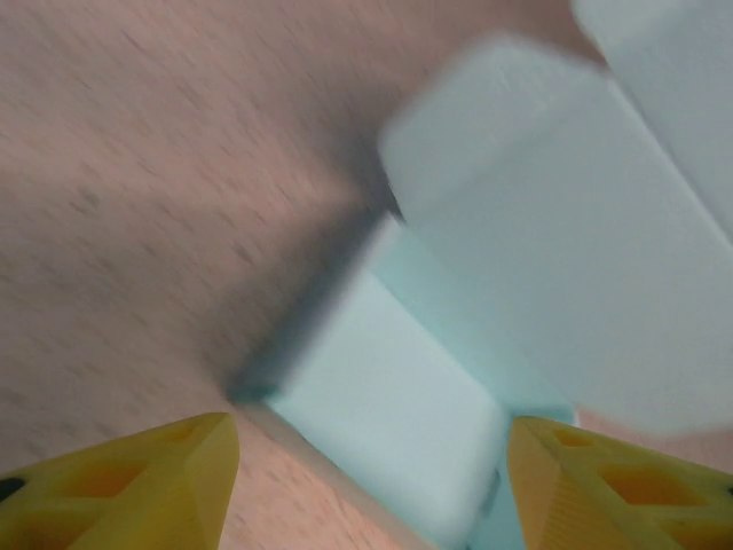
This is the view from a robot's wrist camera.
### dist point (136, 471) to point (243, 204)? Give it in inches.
6.3 in.

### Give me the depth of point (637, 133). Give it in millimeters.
155 mm.

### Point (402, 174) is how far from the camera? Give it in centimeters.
20.0 cm.

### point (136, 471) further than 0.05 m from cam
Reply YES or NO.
YES.

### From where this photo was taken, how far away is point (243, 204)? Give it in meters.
0.214 m.

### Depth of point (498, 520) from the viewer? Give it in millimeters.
228 mm.

